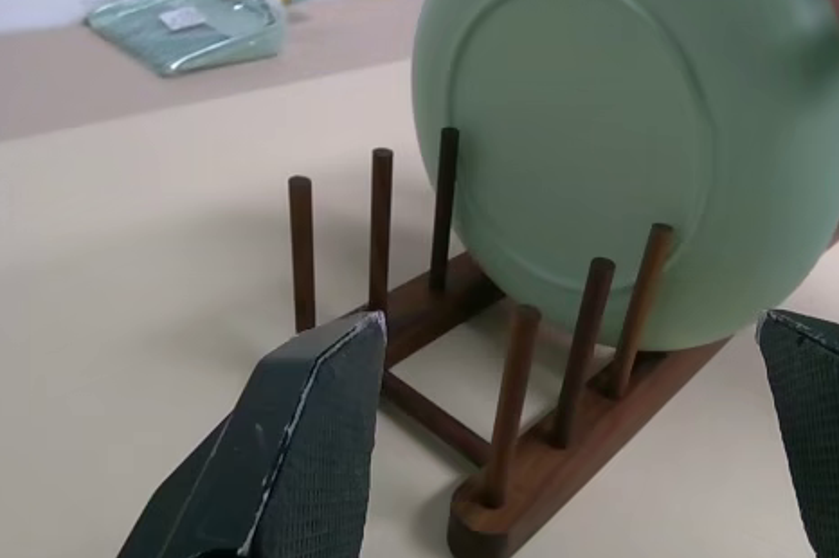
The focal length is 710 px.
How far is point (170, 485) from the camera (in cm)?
6.5
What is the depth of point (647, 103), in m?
0.238
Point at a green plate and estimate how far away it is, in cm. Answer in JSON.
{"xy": [634, 56], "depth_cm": 23.4}
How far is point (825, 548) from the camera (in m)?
0.084
